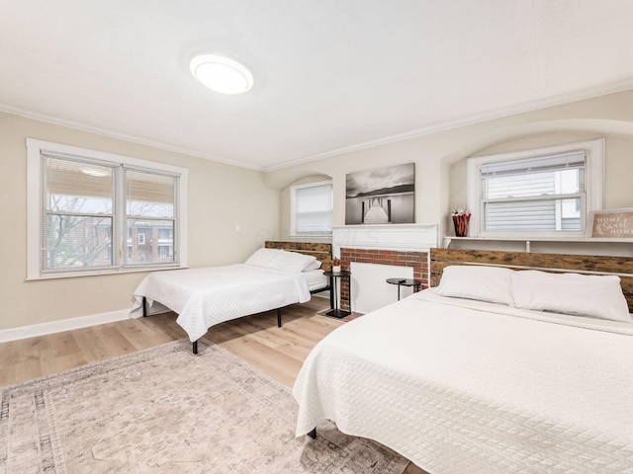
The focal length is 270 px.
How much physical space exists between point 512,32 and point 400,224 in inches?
82.0

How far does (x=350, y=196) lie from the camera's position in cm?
394

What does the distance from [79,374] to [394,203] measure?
3562mm

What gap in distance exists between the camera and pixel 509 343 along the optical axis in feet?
4.85

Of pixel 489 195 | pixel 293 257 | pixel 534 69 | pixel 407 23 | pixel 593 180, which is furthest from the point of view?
pixel 293 257

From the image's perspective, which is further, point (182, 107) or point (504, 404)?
point (182, 107)

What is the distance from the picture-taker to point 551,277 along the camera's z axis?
2.16 m

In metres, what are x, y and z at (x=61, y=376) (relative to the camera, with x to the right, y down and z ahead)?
(-2.03, 1.12, 2.18)

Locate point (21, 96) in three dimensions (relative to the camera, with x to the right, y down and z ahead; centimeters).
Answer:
(-274, -131, 253)

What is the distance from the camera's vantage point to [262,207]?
206 inches

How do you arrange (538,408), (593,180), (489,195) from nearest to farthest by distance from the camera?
1. (538,408)
2. (593,180)
3. (489,195)

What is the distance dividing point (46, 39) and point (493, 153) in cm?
398

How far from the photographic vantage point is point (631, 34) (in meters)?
1.65

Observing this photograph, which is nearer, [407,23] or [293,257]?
[407,23]

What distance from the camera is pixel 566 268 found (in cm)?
245

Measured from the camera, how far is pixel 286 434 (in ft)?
5.22

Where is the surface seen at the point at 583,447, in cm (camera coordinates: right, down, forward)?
(82, 65, 84)

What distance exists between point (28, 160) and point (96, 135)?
717 millimetres

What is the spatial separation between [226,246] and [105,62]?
303cm

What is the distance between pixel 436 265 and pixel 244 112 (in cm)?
267

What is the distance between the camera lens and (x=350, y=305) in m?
3.95

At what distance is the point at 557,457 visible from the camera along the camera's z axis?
86 centimetres

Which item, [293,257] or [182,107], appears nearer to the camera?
[182,107]
